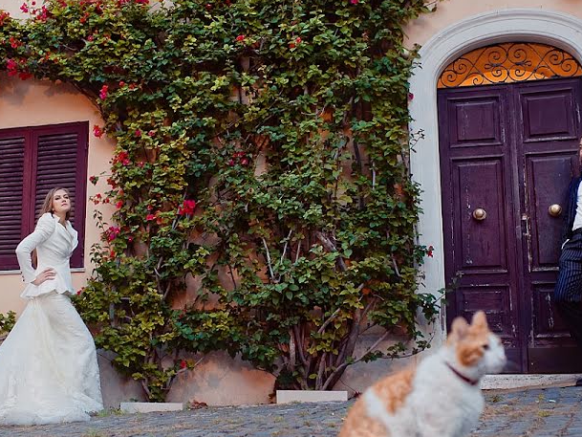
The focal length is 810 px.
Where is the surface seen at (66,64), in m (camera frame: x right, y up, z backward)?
(-2.39, 1.64, -8.62)

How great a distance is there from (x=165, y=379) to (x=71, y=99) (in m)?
3.31

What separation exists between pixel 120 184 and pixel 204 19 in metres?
1.95

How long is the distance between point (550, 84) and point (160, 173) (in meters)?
3.94

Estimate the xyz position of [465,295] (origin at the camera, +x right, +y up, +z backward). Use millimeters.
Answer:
(1680, -744, -7810)

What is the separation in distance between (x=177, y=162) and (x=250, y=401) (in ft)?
8.17

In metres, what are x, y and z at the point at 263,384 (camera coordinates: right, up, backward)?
(-0.27, -1.64, -7.96)

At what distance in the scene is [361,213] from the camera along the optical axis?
25.2ft

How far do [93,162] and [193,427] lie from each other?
4.00m

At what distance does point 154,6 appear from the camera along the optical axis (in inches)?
353

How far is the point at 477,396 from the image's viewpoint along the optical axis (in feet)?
9.20

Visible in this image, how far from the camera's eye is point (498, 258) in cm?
777

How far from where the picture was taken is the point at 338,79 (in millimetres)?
7969

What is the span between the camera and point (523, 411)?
18.3ft

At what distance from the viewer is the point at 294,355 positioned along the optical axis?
776cm

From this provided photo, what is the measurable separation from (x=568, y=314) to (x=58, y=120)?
18.6 ft

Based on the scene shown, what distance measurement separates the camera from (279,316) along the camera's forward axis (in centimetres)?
766

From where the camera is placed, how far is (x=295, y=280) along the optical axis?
7.58 meters
